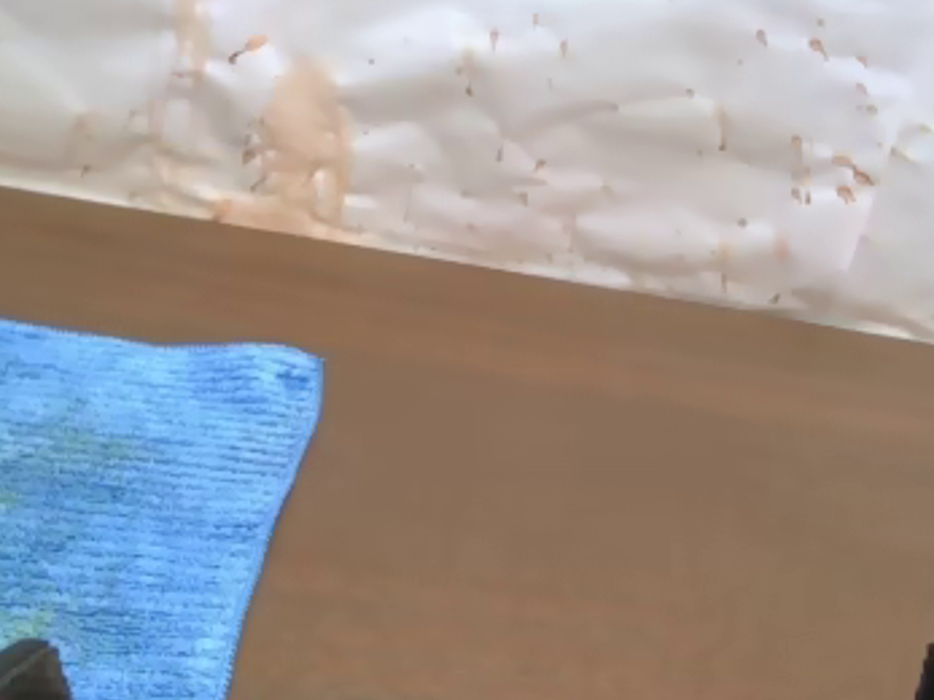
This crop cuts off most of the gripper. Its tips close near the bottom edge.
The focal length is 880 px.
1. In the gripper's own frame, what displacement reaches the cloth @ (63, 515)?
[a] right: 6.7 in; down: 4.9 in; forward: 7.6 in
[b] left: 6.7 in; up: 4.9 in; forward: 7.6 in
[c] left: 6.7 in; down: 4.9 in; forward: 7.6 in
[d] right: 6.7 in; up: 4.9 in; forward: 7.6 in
c
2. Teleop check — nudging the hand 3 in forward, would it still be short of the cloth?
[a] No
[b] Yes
b
